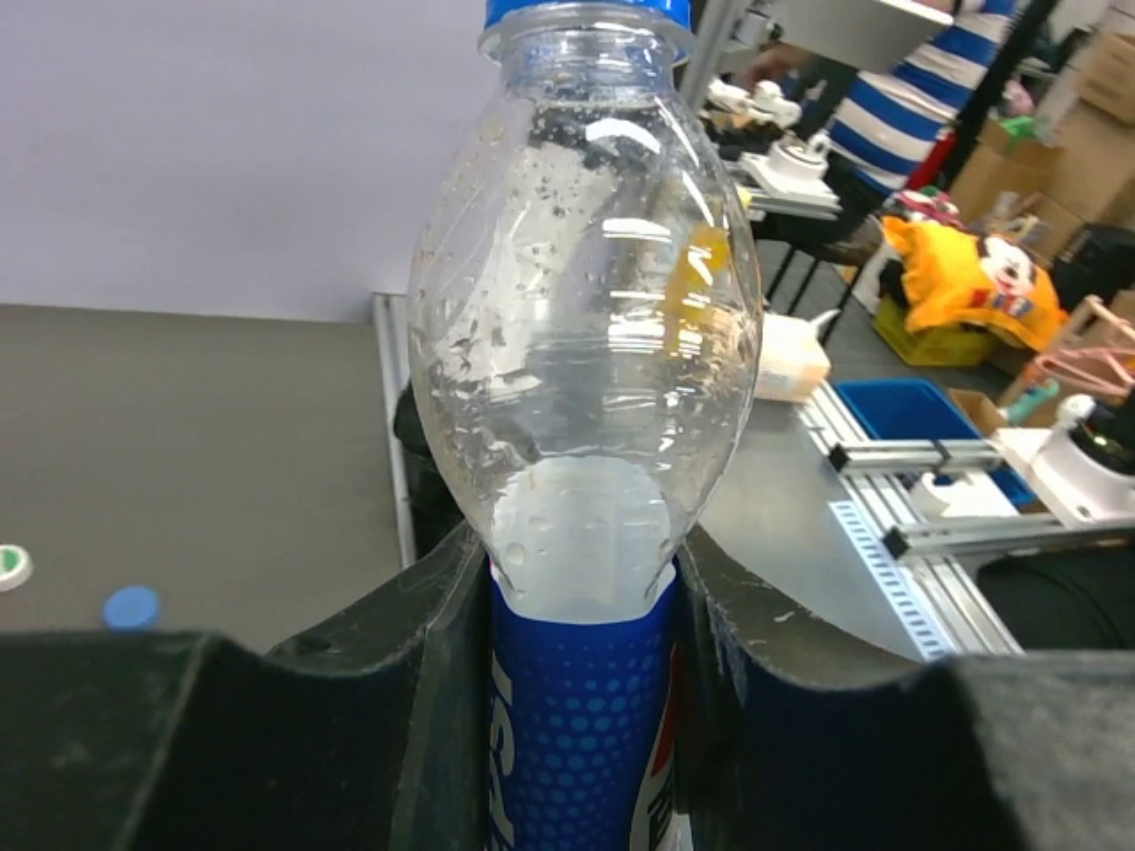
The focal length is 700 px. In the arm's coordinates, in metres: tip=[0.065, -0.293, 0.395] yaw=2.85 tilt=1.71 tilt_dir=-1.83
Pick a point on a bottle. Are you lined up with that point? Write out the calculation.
Bottle: at (586, 279)
Spot straight below the gripper: (581, 515)
Offset right in the image ≈ -0.015 m
Offset up in the image ≈ -0.019 m, ignoring height (the point only appears above the landing spot because of the viewpoint)
Image right, in the arm's axes = (cos(yaw), sin(yaw)) = (cos(2.85), sin(2.85)) = (-0.958, 0.287)
Image up, in the arm's axes = (-sin(yaw), cos(yaw)) = (-0.287, -0.958)
Move = offset right × image right + offset up × image up = -0.015 × (-0.958, 0.287) + (-0.019) × (-0.287, -0.958) = (0.020, 0.014) m
New position = tip + move = (0.065, -0.293) + (0.020, 0.014) = (0.085, -0.279) m
Distance to move = √(0.020² + 0.014²) = 0.024 m
Lined up (within 0.02 m)? 0.024 ≥ 0.02, so no
